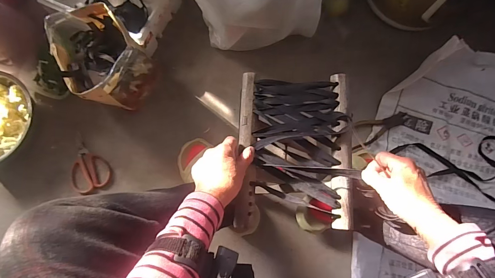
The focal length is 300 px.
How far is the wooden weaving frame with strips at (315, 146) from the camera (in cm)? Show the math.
Endpoints: (247, 72), (247, 230)
Actual size ≈ 27.3 cm
Apparent size = 230 − 72 = 158 px
Distance = focal length × actual size ÷ apparent size = 300 × 27.3 ÷ 158 = 51.8 cm
